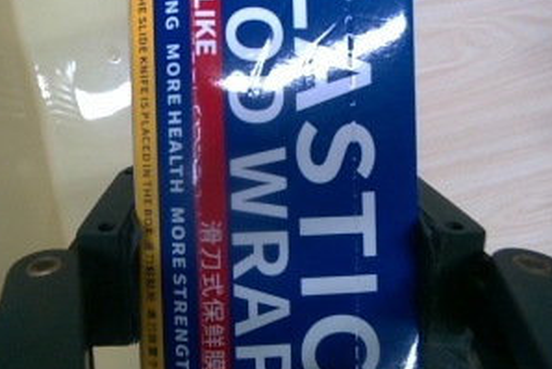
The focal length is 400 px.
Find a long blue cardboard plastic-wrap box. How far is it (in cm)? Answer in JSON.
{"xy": [275, 73], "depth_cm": 7.8}
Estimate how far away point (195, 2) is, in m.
0.077
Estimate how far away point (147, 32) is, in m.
0.078
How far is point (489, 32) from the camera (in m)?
0.372
